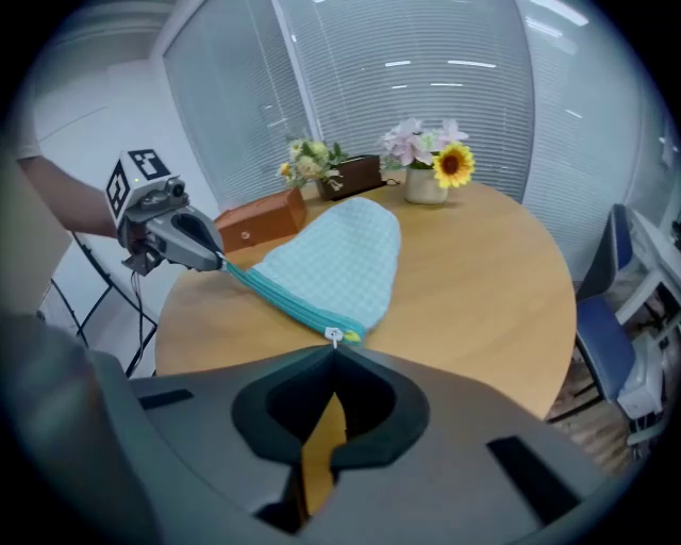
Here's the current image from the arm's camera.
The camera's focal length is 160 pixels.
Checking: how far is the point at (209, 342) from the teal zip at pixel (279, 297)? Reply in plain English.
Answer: That's roughly 12.7cm.
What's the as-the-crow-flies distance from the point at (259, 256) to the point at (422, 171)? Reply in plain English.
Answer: Estimated: 39.1cm.
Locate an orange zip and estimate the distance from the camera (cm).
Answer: I can't find the orange zip in this picture.
